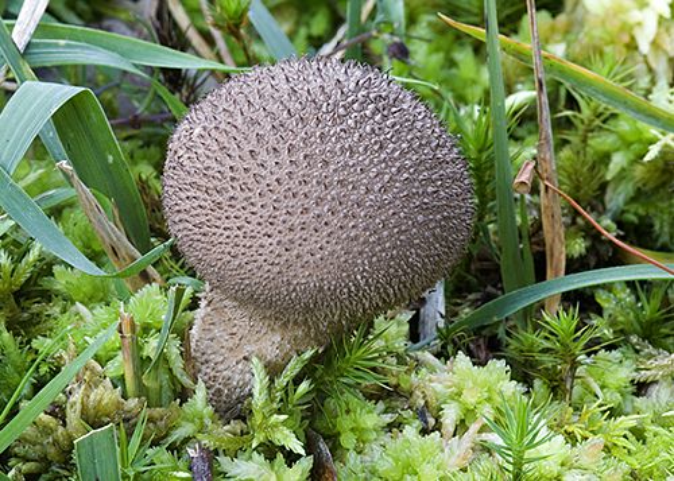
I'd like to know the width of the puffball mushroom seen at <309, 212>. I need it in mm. 38 millimeters.
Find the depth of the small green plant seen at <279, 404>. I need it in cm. 15.6 centimeters.
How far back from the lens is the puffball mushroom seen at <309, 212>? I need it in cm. 14.5 centimeters.
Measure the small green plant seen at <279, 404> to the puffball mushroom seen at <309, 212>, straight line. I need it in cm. 2.5 centimeters.
